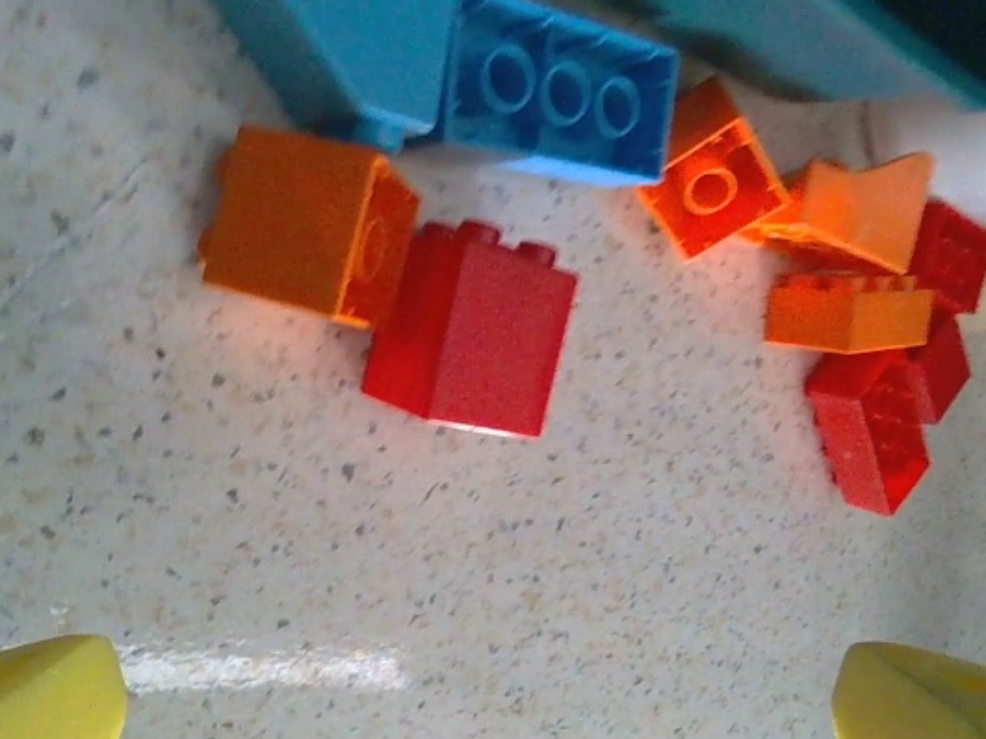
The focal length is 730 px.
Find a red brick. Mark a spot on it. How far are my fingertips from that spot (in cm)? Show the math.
Where the fingertips would meet: pixel (475, 676), depth ≈ 9.3 cm
Red brick: pixel (470, 329), depth ≈ 15.0 cm
Ahead = object depth - fingertip depth = 15.0 - 9.3 = 5.7 cm
Right of the fingertips ≈ 0.0 cm
Down from the fingertips ≈ -5.1 cm
Straight-line distance = sqrt(ahead^2 + right^2 + down^2) = sqrt(5.7^2 + 0.0^2 + (-5.1)^2) = 7.6 cm
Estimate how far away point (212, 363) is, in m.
0.153
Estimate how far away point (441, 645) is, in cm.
20.2
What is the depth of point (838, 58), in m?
0.164
